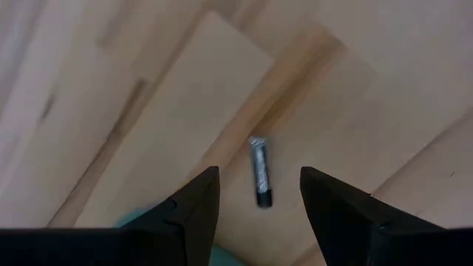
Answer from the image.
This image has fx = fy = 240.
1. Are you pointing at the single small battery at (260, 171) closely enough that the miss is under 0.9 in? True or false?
True
